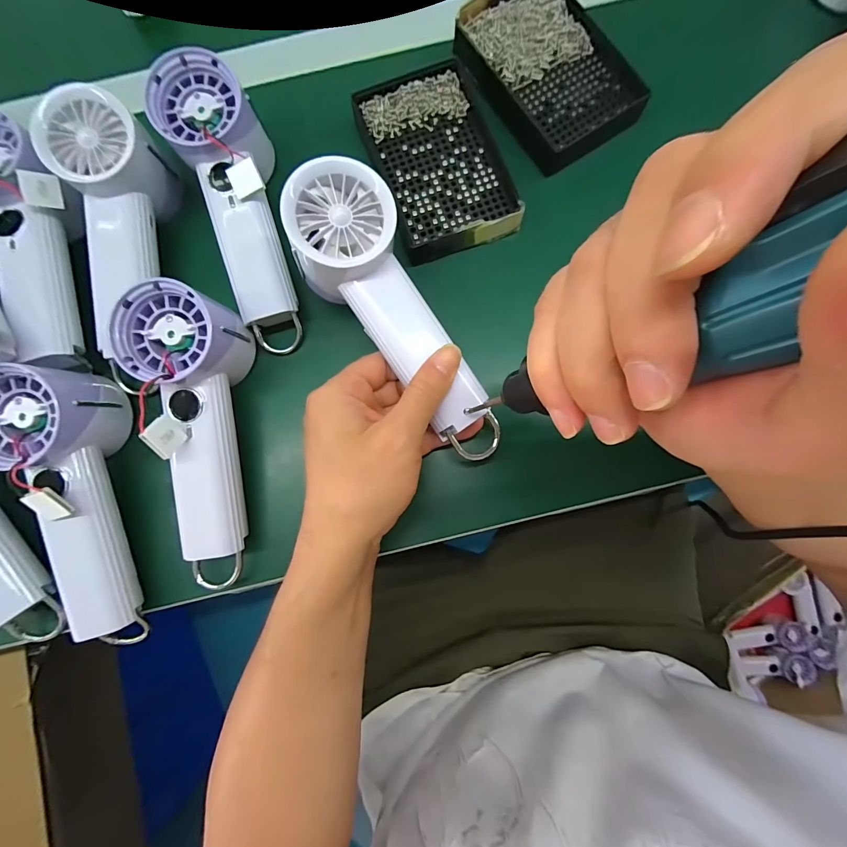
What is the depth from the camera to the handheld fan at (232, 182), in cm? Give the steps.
Opposite edges: (163, 55), (300, 346)
Actual span across the view ≈ 23.4 cm
Span in pixels = √((300 − 163)² + (346 − 55)²) = 322 px
Focal length ≈ 380 px
Depth = focal length × actual span / span in pixels = 380 × 23.4 / 322 = 27.6 cm
